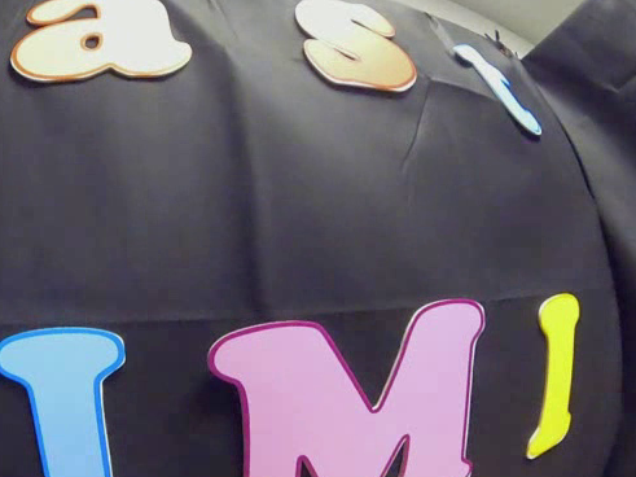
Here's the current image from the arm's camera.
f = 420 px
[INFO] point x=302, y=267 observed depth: 44.2cm
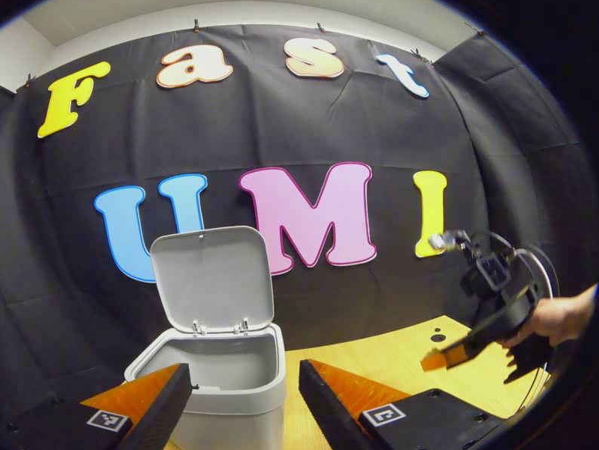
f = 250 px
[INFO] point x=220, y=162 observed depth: 58.6cm
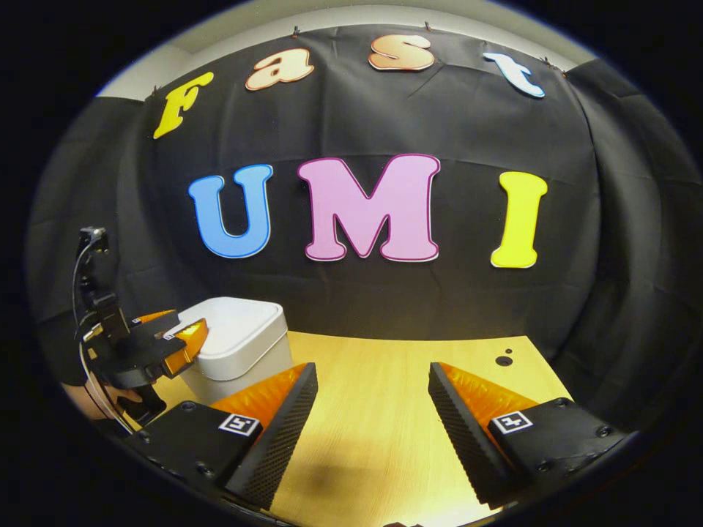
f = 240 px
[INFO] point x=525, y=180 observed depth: 45.5cm
